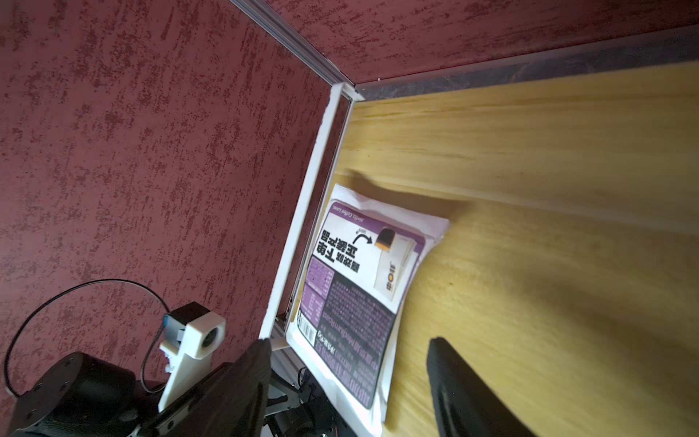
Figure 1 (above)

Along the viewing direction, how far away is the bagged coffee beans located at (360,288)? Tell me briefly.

Estimated at 5.9 inches.

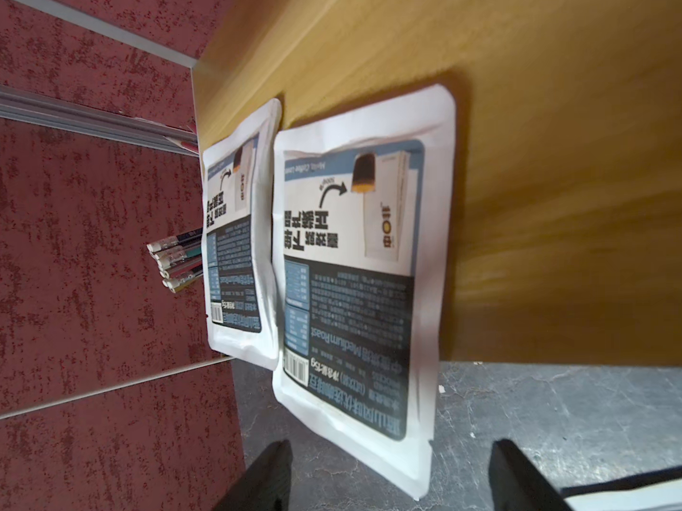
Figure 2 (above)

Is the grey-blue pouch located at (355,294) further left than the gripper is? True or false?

true

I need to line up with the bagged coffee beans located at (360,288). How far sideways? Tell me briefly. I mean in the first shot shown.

Approximately 0.3 inches to the right.

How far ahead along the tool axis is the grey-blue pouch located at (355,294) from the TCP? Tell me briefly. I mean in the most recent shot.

1.7 inches or so.

